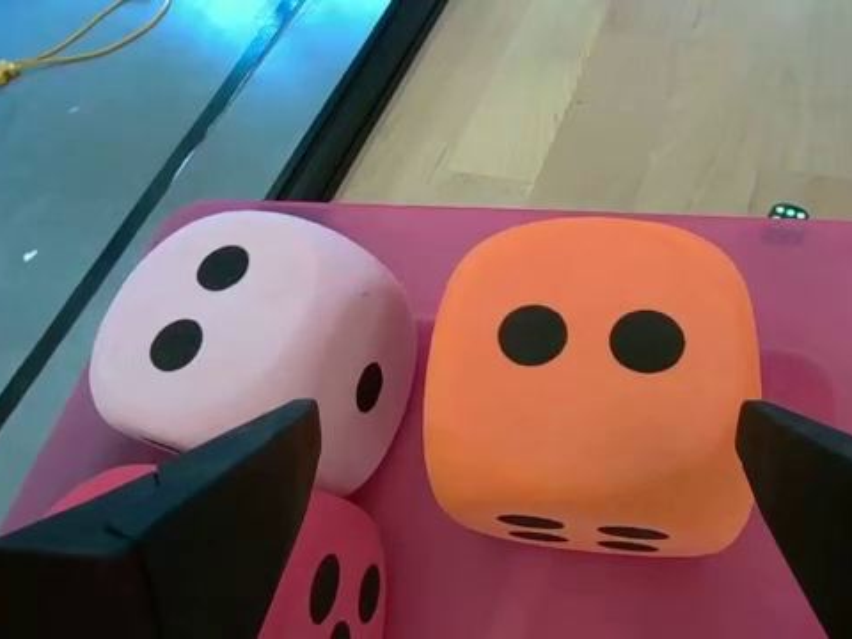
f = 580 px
Next target the pink die at pixel (260, 316): what gripper-frame move gets the fingertips there? (Unit: m)
0.070 m left, 0.001 m up and 0.060 m forward, gripper frame.

Shift needed to aim at the orange die at pixel (595, 355), excluding any forward motion? (Unit: m)
I'd say 0.020 m right and 0.002 m up.

How far does the arm still need to advance before the fingertips are even with the orange die at pixel (595, 355)? (Unit: m)
Around 0.030 m to go.

